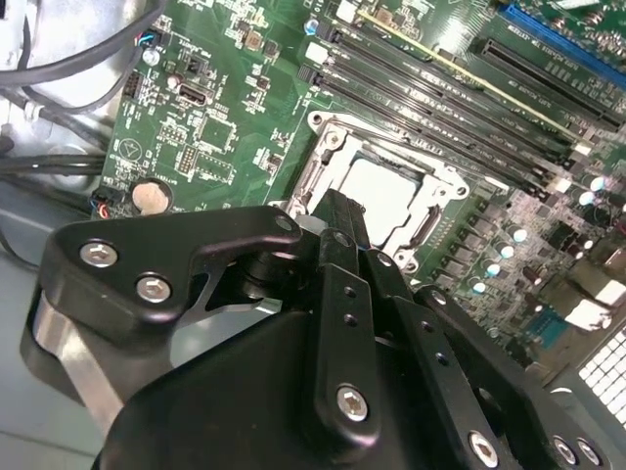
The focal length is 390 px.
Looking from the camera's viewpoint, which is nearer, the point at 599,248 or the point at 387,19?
the point at 387,19

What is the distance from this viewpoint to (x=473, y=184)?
8.97 inches

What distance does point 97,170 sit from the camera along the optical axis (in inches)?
9.03

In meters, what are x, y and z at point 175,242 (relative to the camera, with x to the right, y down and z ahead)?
(-0.030, 0.002, 0.086)

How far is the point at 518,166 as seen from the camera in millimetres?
221

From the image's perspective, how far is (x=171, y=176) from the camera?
222 mm

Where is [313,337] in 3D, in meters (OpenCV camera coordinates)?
(0.000, 0.022, 0.080)

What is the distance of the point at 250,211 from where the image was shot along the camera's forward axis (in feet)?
0.367

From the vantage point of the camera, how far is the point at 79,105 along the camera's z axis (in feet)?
0.717

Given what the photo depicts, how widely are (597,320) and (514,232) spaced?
76 mm

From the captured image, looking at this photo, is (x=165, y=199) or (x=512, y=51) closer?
(x=512, y=51)

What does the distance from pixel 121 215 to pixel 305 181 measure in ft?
0.371

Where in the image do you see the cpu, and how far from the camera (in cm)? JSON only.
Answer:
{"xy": [383, 191], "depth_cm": 22.0}

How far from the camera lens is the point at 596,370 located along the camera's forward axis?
233 millimetres

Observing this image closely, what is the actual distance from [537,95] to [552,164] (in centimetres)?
3.9

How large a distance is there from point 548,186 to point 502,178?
24mm

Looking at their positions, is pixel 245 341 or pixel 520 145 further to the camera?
pixel 520 145

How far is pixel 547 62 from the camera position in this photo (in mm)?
199
